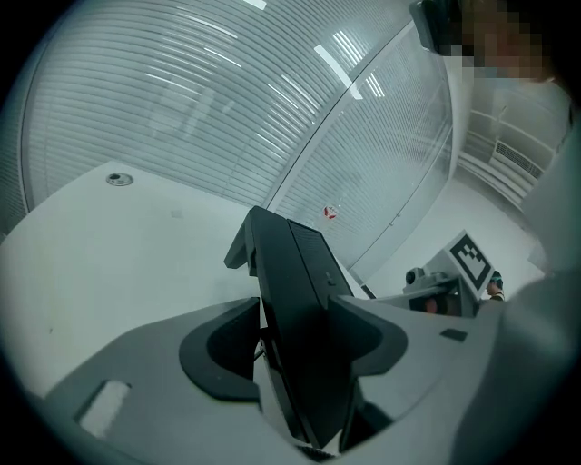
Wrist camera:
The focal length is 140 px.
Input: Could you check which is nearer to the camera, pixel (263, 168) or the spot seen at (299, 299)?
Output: The spot seen at (299, 299)
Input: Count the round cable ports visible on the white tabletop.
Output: There is one round cable port on the tabletop.
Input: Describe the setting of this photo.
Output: It is an indoor room with a white table beside glass partitions that have horizontal blinds.
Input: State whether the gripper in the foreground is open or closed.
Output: The gripper is closed around a dark object.
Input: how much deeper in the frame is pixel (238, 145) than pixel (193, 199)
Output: 5.1 centimeters
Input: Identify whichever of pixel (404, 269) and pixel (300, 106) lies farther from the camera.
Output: Pixel (404, 269)
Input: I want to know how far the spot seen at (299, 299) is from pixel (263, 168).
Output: 44.1 centimeters
